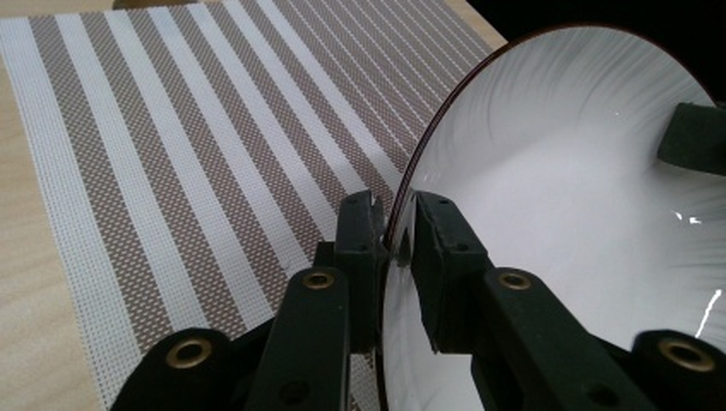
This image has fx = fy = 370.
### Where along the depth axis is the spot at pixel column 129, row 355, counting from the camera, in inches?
~4.9in

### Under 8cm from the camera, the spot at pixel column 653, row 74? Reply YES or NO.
NO

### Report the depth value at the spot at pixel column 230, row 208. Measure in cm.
~16.3cm

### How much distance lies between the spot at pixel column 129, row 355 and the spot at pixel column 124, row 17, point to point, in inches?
~7.4in

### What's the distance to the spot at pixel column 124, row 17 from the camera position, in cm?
~20.9cm

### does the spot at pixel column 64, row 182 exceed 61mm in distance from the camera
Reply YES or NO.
YES

